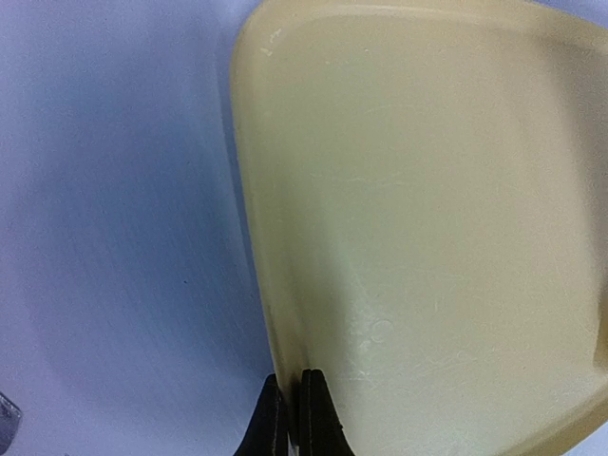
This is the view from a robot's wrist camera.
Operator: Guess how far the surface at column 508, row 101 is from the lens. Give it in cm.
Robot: Approx. 10.6 centimetres.
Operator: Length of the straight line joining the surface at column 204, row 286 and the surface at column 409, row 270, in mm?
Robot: Approx. 66 millimetres.
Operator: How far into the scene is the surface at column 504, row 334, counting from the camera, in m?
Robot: Approx. 0.109 metres.
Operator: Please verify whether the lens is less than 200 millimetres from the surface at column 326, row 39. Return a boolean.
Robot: True
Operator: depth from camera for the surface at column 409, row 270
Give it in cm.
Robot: Approx. 10.2 centimetres.
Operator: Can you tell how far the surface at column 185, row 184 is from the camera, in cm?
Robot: Approx. 9.1 centimetres.
